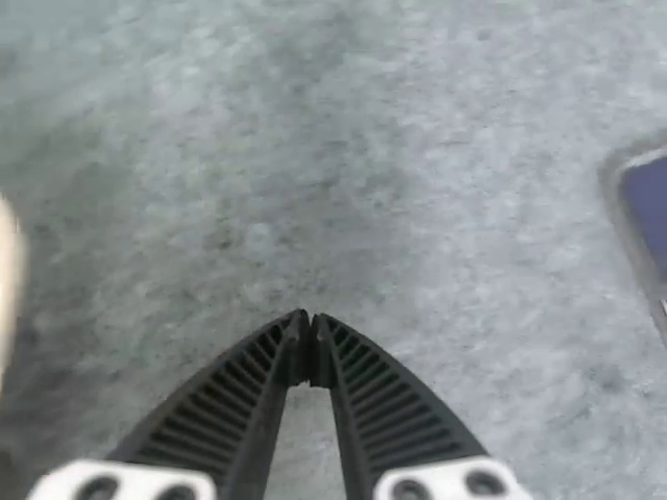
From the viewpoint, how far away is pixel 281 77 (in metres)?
0.199

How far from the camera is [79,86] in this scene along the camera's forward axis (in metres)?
0.178

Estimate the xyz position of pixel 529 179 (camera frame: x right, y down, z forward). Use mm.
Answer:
(87, -33, 220)

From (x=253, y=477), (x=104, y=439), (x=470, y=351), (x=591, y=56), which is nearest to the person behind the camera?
(x=253, y=477)

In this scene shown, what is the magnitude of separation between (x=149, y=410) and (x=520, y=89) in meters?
0.214

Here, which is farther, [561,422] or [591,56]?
[591,56]

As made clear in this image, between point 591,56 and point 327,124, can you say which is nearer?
point 327,124

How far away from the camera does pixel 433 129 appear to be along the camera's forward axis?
212mm

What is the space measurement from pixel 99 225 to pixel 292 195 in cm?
7.1

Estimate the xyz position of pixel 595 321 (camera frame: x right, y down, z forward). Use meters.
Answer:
(0.113, 0.032, 0.212)

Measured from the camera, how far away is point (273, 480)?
16.6 centimetres

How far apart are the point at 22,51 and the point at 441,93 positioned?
0.560 feet

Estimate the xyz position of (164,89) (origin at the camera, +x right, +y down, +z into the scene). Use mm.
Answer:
(-70, -63, 185)

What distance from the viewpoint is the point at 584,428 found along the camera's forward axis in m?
0.199

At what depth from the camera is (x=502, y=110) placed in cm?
22.4

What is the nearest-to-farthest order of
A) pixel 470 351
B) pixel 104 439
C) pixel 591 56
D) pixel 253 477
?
pixel 253 477, pixel 104 439, pixel 470 351, pixel 591 56

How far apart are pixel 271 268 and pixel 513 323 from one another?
105 mm

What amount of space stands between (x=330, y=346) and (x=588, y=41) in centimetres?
22.8

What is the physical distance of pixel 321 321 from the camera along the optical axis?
5.09 inches

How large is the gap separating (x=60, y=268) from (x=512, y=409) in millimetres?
179

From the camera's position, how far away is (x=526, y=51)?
23.6 cm

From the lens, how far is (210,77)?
19.1cm
